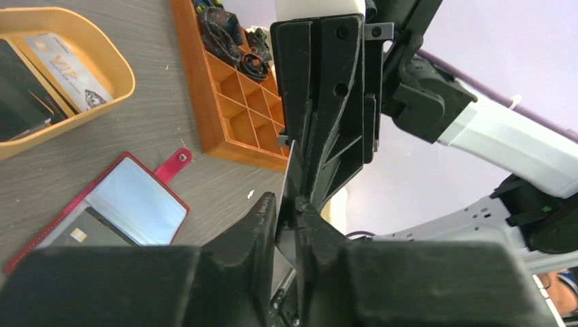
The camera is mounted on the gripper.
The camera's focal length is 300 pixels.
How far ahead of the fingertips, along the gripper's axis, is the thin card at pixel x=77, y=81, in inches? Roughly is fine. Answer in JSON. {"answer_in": 7}
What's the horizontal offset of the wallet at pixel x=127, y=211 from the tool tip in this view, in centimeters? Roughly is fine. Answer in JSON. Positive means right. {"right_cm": -16}
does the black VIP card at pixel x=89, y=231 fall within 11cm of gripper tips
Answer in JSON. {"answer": false}
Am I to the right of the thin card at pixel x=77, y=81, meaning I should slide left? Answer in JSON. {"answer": true}
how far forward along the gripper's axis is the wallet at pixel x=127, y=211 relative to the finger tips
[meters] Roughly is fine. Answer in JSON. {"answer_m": 0.07}
